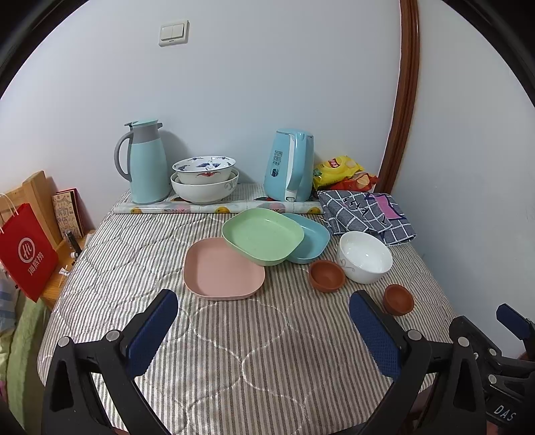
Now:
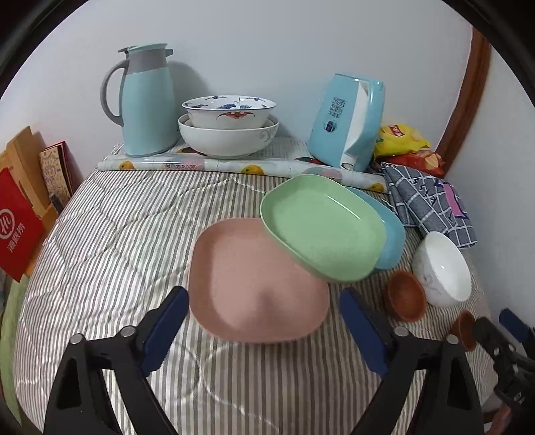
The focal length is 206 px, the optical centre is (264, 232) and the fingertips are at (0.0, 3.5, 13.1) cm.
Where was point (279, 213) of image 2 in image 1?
[235, 232]
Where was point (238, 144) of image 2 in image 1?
[211, 193]
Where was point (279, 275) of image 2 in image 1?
[237, 267]
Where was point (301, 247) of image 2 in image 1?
[248, 248]
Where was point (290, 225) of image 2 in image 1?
[242, 238]
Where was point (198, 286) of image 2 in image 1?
[189, 276]
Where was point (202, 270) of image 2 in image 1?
[191, 268]
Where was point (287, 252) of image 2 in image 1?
[240, 252]
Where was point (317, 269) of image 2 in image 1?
[256, 258]
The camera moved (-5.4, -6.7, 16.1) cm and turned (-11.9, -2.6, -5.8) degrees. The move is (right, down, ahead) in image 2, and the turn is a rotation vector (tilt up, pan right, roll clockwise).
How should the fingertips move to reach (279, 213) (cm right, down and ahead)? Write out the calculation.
Same point in image 1: (235, 232)
Lens distortion: small
Corrected for the turn = (235, 232) rotated by (11.9, 2.6, 5.8) degrees = (246, 186)
Disparity in x = 246 - 279 = -33 px
Pixels from centre = 246 - 264 = -18 px
Depth = (focal length * move right - pixels from centre * move ahead) / disparity = (206 * (-5.4) - (-18) * 16.1) / (-33) = (-1112.4 - (-289.8)) / (-33) = -822.6 / (-33) = 24.9 cm
Right of the camera = (x - centre x) * depth / focal length = (279 - 264) * 24.9 / 206 = 1.8 cm
Down from the camera = (y - centre y) * depth / focal length = (213 - 232) * 24.9 / 206 = -2.3 cm
From the fingertips = (right, down, depth) - fingertips = (1.8, -2.3, 24.9) - (0.0, 3.5, 13.1) = (1.8, -5.8, 11.8) cm
Is that point where the fingertips would close? no
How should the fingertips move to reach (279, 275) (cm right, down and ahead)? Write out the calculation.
Same point in image 1: (237, 267)
Lens distortion: small
Corrected for the turn = (237, 267) rotated by (11.9, 2.6, 5.8) degrees = (246, 221)
Disparity in y = 221 - 275 = -54 px
Pixels from centre = 221 - 232 = -11 px
Depth = (focal length * move down - pixels from centre * move ahead) / disparity = (206 * (-6.7) - (-11) * 16.1) / (-54) = (-1380.2 - (-177.1)) / (-54) = -1203.1 / (-54) = 22.3 cm
Right of the camera = (x - centre x) * depth / focal length = (279 - 264) * 22.3 / 206 = 1.6 cm
Down from the camera = (y - centre y) * depth / focal length = (275 - 232) * 22.3 / 206 = 4.7 cm
From the fingertips = (right, down, depth) - fingertips = (1.6, 4.7, 22.3) - (0.0, 3.5, 13.1) = (1.6, 1.2, 9.2) cm
Is that point where the fingertips would close? no
